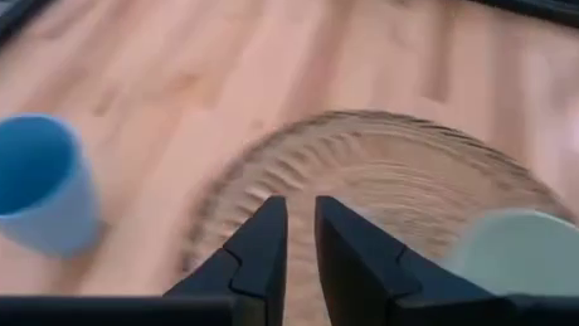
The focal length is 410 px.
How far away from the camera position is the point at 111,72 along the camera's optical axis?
1.476 feet

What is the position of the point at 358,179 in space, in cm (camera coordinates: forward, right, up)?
(40.4, 6.6, -1.6)

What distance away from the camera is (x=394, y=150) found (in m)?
0.431

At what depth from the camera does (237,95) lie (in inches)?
17.88

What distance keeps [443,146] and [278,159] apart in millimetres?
178

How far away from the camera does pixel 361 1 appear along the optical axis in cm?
58.0

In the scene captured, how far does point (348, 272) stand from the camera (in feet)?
0.259

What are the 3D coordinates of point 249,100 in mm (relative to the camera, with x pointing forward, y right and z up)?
(453, -45, 71)

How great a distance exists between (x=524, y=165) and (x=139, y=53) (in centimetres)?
45.2

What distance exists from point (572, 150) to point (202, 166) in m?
0.410

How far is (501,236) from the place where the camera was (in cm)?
31.5

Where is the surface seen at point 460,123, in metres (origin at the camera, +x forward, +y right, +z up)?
(0.473, 0.193, 0.045)

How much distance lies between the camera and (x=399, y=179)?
409mm

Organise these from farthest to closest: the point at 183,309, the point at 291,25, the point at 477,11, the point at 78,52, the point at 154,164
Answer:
the point at 477,11
the point at 291,25
the point at 78,52
the point at 154,164
the point at 183,309

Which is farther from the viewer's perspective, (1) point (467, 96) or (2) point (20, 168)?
(1) point (467, 96)

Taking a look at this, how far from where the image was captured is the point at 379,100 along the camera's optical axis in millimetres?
477

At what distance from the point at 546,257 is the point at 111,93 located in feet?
1.407

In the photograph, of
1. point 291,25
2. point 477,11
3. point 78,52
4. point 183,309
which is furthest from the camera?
point 477,11

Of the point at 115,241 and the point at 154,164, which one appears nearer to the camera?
the point at 115,241

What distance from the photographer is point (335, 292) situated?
0.293ft

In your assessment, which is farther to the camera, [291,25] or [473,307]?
[291,25]

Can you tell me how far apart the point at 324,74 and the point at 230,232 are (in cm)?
23.4

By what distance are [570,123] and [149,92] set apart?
49.1 centimetres
